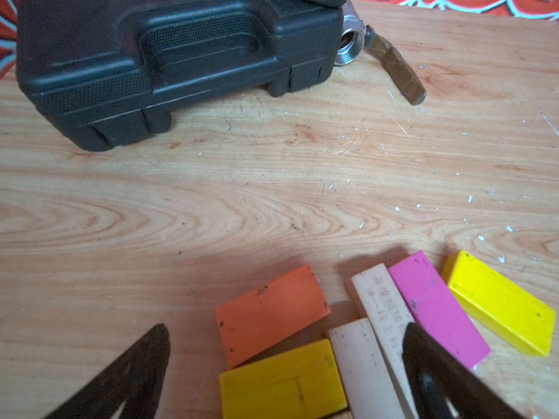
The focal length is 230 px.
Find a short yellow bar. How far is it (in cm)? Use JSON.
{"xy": [504, 307], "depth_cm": 14.2}
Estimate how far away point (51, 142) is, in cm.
19.2
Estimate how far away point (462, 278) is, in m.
0.149
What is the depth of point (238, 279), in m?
0.153
